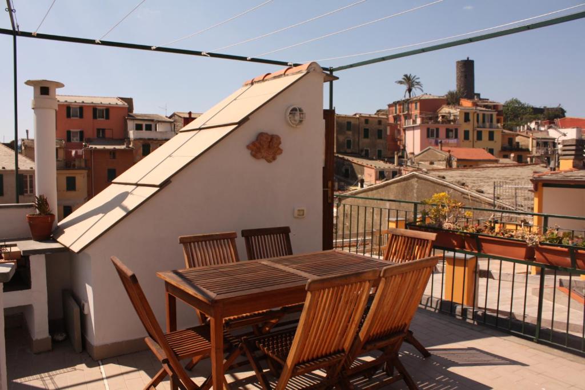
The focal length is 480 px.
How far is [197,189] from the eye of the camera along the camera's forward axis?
479 centimetres

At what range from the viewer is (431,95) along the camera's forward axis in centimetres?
6662

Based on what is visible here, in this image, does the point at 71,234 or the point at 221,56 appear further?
the point at 221,56

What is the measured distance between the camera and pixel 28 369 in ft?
13.3

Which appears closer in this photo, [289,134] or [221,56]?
[289,134]

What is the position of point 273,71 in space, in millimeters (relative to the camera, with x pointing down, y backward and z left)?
(-1598, -6172, 248)

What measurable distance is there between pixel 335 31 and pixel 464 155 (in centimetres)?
4533

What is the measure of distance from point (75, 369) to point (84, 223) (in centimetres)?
141

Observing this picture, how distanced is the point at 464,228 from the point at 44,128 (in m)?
4.71

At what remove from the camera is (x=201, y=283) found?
11.6ft

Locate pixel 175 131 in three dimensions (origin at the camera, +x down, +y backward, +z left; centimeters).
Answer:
(-564, -4253, 1050)

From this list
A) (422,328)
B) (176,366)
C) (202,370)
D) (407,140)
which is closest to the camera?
(176,366)

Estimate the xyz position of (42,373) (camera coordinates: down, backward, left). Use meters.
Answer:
(1.49, -3.98, 2.09)

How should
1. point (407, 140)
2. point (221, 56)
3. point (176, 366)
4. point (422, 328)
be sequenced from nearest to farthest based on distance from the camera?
point (176, 366), point (422, 328), point (221, 56), point (407, 140)

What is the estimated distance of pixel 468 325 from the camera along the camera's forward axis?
17.3 feet

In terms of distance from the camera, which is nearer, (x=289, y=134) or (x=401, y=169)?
(x=289, y=134)

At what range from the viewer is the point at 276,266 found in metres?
4.15

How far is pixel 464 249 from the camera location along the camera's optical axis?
18.2 feet

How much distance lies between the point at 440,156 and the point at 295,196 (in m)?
45.3

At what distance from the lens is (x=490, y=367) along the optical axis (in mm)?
4156

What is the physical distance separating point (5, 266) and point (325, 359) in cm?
201

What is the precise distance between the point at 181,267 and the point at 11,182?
1207 inches

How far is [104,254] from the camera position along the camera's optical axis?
427cm
